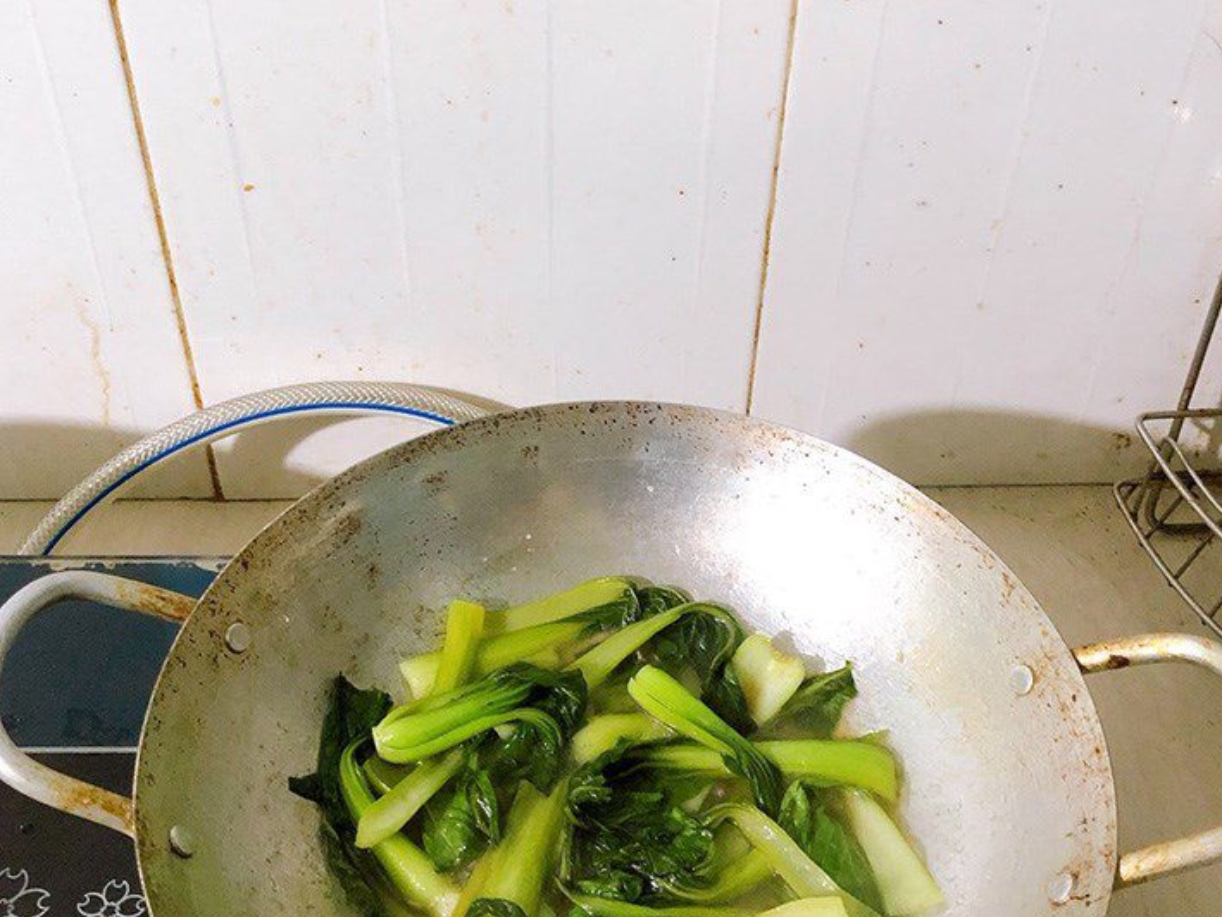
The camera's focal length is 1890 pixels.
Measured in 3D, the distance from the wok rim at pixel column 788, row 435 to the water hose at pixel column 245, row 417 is 25.9 centimetres.
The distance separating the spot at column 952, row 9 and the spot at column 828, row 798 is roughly 32.3 centimetres.
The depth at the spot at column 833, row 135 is 79.6 centimetres.
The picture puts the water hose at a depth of 84.8 centimetres.
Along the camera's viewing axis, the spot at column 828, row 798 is 72.2 centimetres out.
